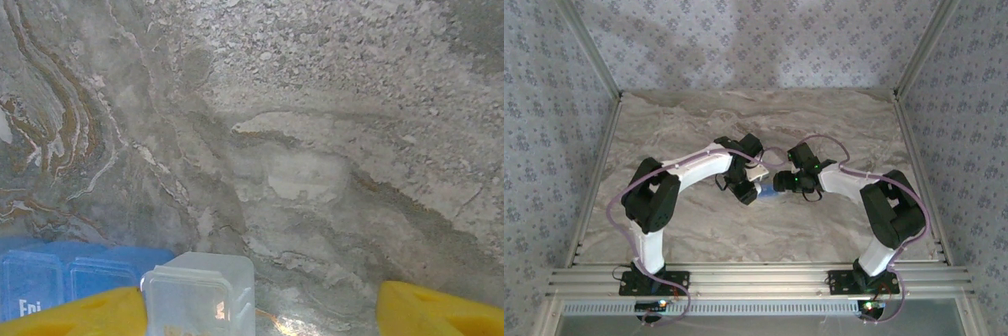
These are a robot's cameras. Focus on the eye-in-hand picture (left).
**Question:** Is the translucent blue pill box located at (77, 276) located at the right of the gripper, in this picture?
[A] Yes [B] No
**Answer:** B

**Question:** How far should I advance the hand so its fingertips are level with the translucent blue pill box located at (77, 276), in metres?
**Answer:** 0.011 meters

